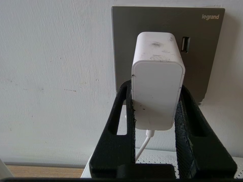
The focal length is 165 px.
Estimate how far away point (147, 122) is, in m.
0.118
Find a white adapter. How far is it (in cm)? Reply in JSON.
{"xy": [157, 83], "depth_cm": 10.0}
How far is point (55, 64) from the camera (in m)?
0.163
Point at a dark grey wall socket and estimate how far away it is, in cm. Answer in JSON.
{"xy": [203, 50], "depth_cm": 14.1}
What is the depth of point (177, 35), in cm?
13.6
